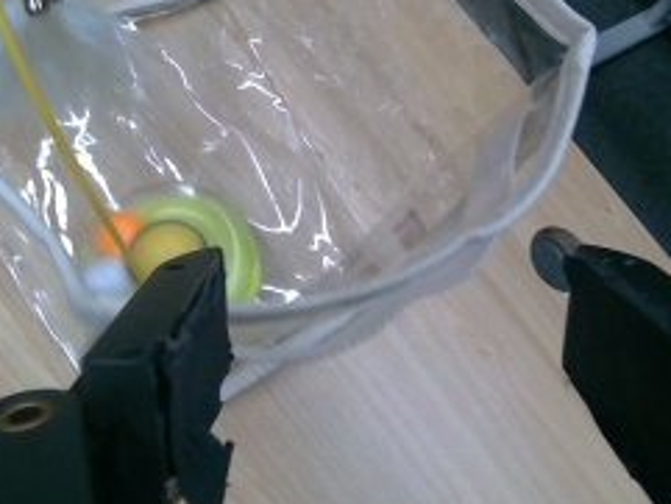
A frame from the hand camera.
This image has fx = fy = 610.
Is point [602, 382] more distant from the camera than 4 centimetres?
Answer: Yes
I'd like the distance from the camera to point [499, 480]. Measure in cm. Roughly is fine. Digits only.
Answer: 35
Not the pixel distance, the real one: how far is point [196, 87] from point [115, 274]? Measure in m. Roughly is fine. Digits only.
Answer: 0.13
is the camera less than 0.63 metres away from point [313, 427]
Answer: Yes
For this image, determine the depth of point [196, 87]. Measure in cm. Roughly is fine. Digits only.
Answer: 39
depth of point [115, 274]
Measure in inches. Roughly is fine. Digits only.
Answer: 13
